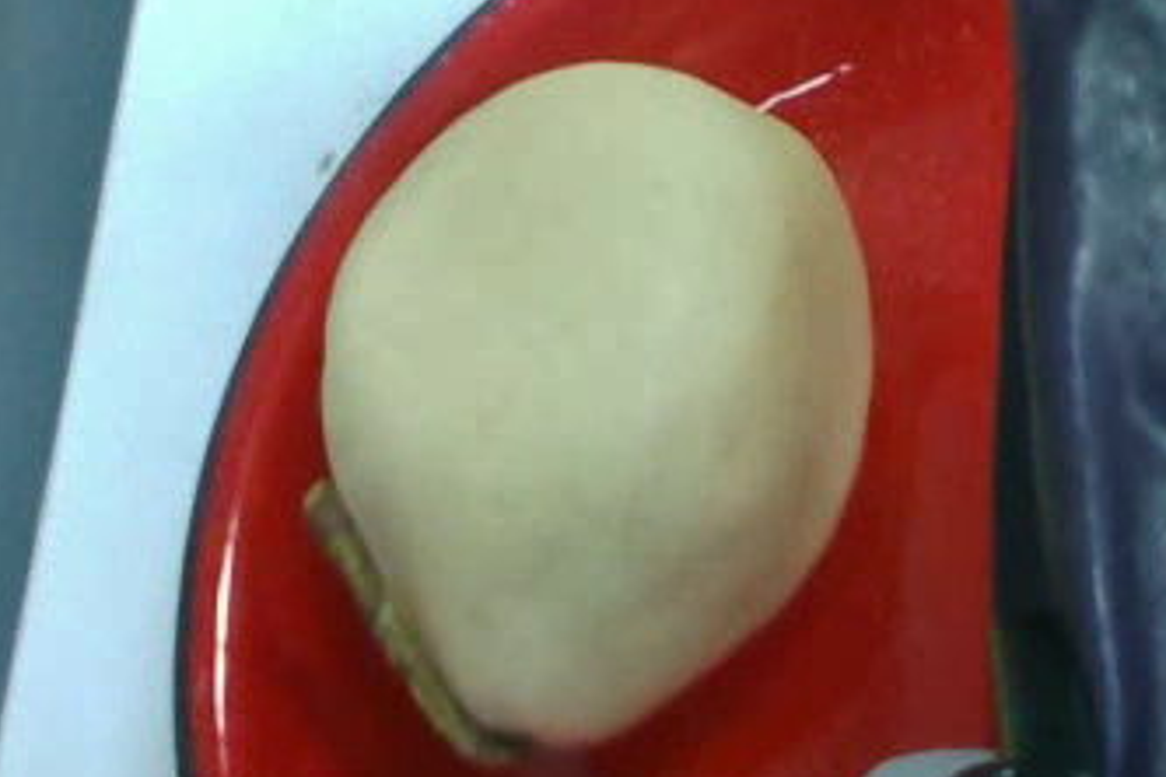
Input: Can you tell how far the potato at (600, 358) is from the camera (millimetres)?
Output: 256 millimetres
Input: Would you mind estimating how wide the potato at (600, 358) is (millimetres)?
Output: 79 millimetres
